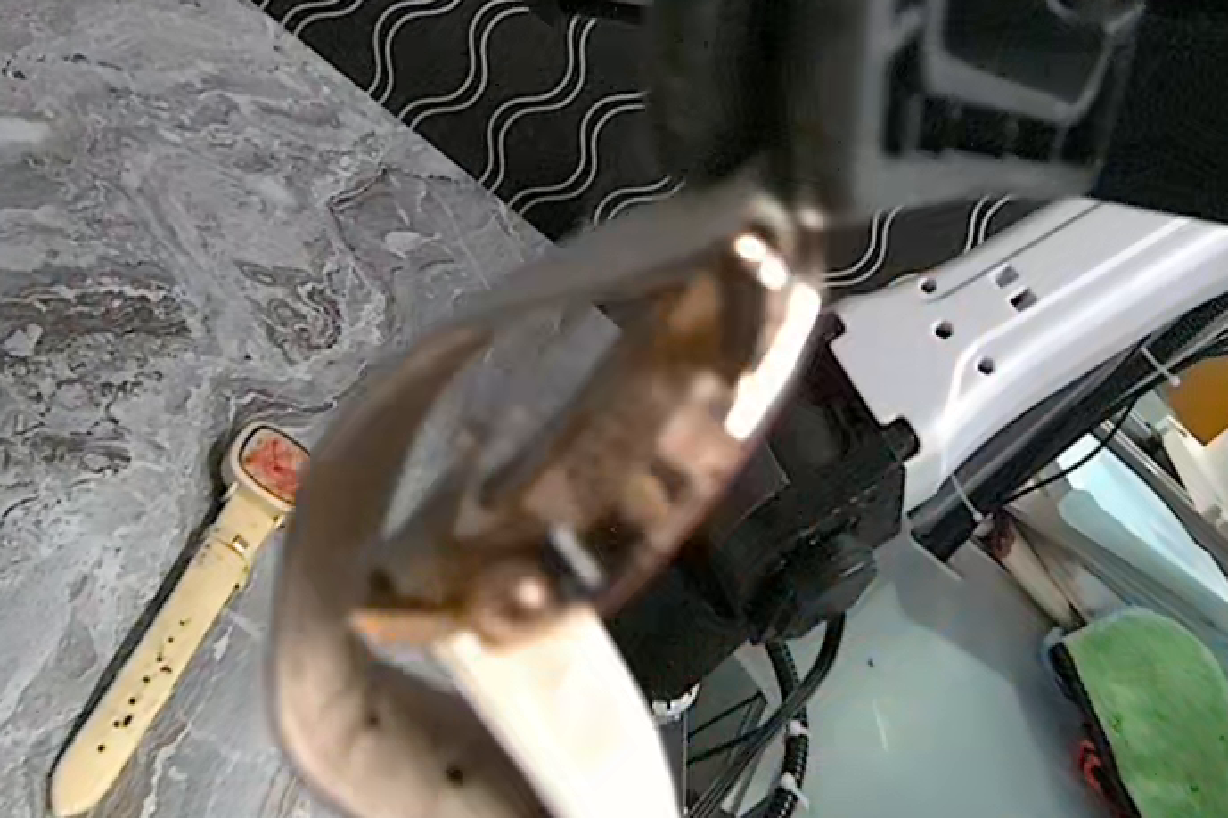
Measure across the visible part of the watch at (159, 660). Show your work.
Actual span ≈ 14.1 cm
Edge pixels: (74, 816), (284, 434)
Span in the image = √((284 - 74)² + (816 - 434)²) = 436 px
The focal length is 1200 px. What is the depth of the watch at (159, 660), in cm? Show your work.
Distance = focal length × actual span / span in the image = 1200 × 14.1 / 436 = 38.8 cm
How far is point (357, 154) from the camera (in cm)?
61.7
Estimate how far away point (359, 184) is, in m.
0.600
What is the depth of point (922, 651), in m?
0.688
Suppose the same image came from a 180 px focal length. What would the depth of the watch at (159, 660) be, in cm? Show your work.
Distance = focal length × actual span / span in the image = 180 × 14.1 / 436 = 5.8 cm
